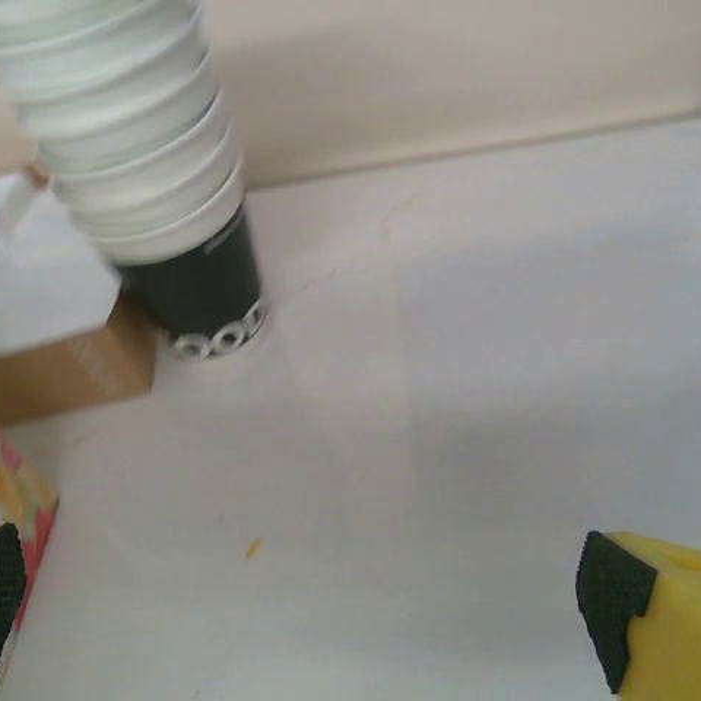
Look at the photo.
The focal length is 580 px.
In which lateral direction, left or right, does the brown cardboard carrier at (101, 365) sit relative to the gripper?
Left.
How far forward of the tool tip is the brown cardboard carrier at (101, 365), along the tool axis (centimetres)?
20.6 centimetres.
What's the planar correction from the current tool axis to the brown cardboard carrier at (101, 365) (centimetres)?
Left by 10.7 centimetres, then down by 7.6 centimetres.
